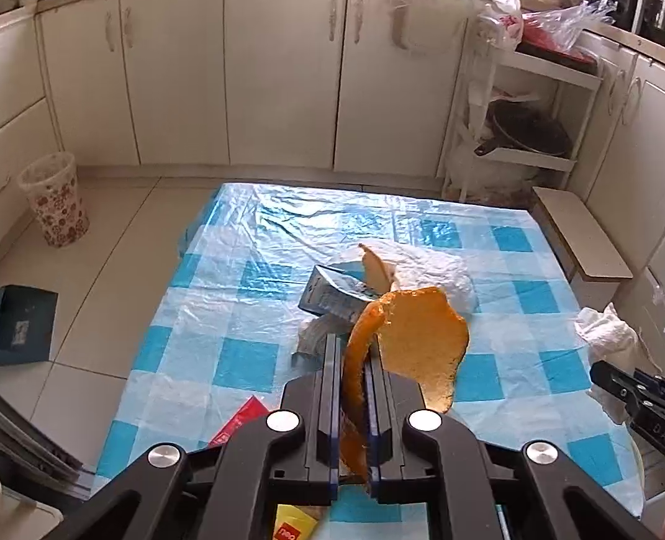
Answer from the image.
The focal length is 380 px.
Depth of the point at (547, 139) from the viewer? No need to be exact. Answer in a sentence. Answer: Its depth is about 98 centimetres.
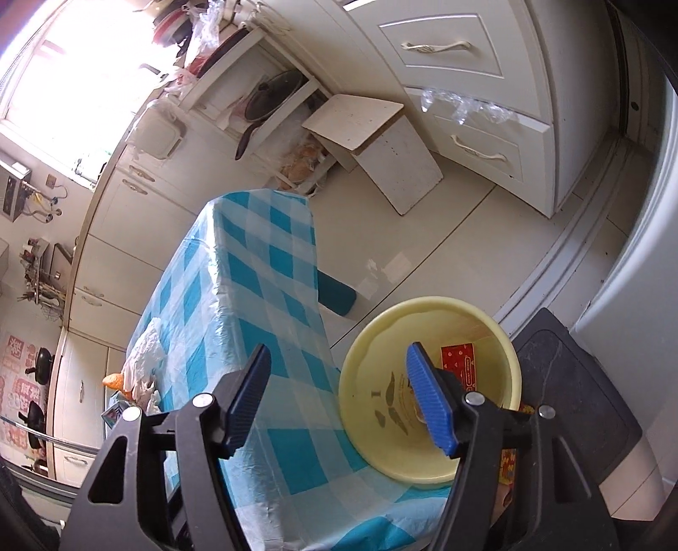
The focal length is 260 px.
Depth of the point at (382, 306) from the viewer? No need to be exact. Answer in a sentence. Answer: Its depth is about 63 centimetres.
